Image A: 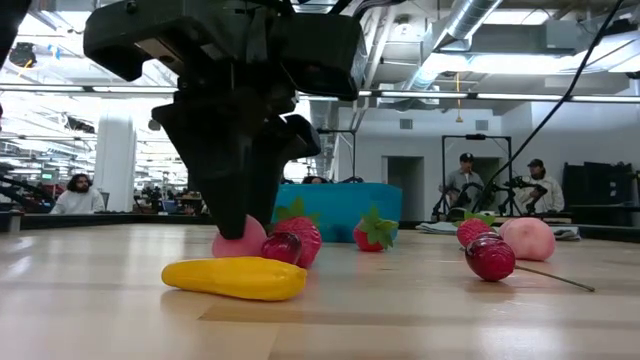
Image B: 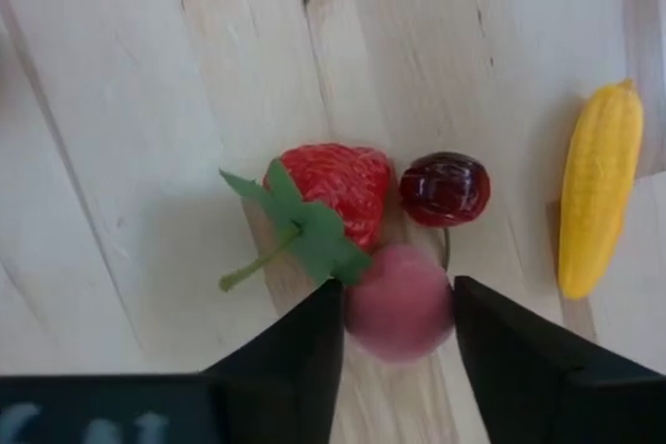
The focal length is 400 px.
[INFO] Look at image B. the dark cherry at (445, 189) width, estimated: 0.9 inches
